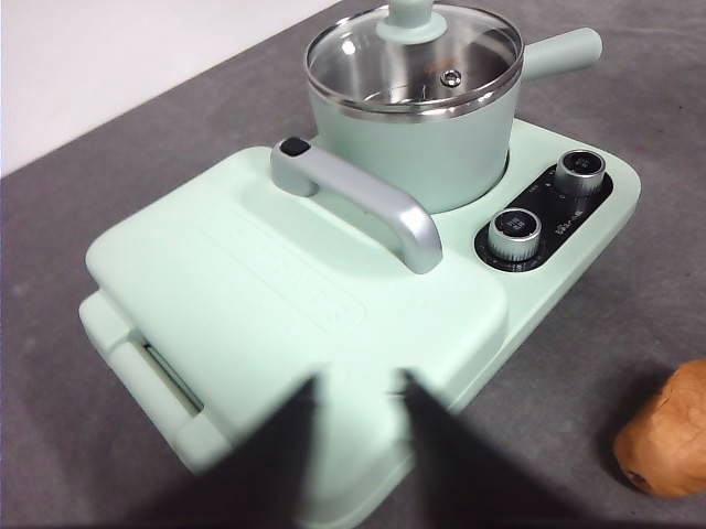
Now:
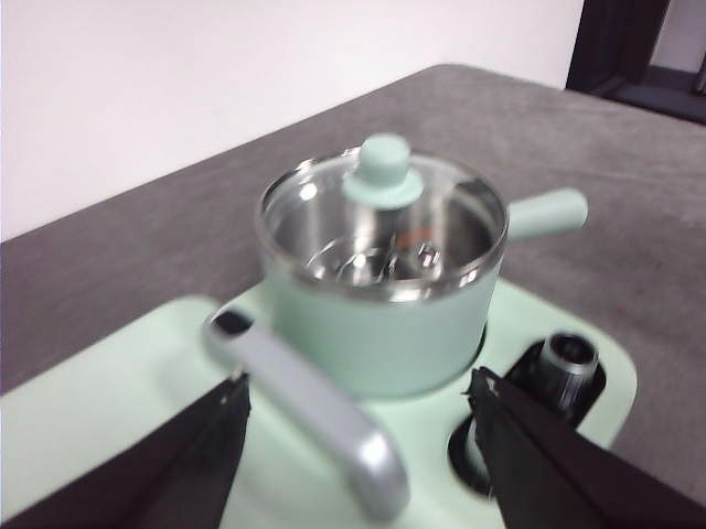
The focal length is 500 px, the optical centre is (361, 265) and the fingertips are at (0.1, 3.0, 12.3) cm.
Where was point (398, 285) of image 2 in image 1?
[429, 103]
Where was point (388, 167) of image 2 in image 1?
[414, 7]
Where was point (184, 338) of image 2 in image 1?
[257, 172]
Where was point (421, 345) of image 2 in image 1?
[451, 159]
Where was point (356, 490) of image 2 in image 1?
[403, 256]
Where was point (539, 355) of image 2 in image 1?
[555, 173]
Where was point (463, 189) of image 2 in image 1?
[482, 28]
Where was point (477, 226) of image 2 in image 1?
[496, 60]
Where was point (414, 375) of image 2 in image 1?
[449, 189]
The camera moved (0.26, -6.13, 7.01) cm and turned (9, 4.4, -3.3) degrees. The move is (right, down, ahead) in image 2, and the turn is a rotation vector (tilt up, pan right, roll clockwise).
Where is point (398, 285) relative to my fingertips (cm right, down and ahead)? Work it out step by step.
Same point in image 1: (429, 103)
Lens distortion: small
Without the rotation = (429, 103) rotated by (-9, -4.4, 3.3) degrees = (395, 190)
Shift in y = 190 - 285 = -95 px
Pixels from centre = 190 - 265 = -75 px
Depth = (focal length * move down - pixels from centre * move ahead) / shift = (500 * (-6.13) - (-75) * 7.01) / (-95) = (-3065 - (-525.75)) / (-95) = -2539.25 / (-95) = 26.7 cm
Right of the camera = (x - centre x) * depth / focal length = (398 - 361) * 26.7 / 500 = 2.0 cm
Down from the camera = (y - centre y) * depth / focal length = (285 - 265) * 26.7 / 500 = 1.1 cm
From the fingertips = (right, down, depth) - fingertips = (2.0, 1.1, 26.7) - (0.1, 3.0, 12.3) = (1.9, -1.9, 14.4) cm
If I closed now, would that point be between the fingertips? no
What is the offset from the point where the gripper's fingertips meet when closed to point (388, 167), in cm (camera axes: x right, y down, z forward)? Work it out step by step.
Same point in image 1: (414, 7)
Lens distortion: small
Without the rotation = (414, 7) rotated by (-9, -4.4, 3.3) degrees = (385, 103)
Shift in y = 103 - 167 = -64 px
Pixels from centre = 103 - 265 = -162 px
Depth = (focal length * move down - pixels from centre * move ahead) / shift = (500 * (-6.13) - (-162) * 7.01) / (-64) = (-3065 - (-1135.62)) / (-64) = -1929.38 / (-64) = 30.1 cm
Right of the camera = (x - centre x) * depth / focal length = (388 - 361) * 30.1 / 500 = 1.6 cm
Down from the camera = (y - centre y) * depth / focal length = (167 - 265) * 30.1 / 500 = -5.9 cm
From the fingertips = (right, down, depth) - fingertips = (1.6, -5.9, 30.1) - (0.1, 3.0, 12.3) = (1.5, -8.9, 17.8) cm
If I closed now, would that point be between the fingertips? no
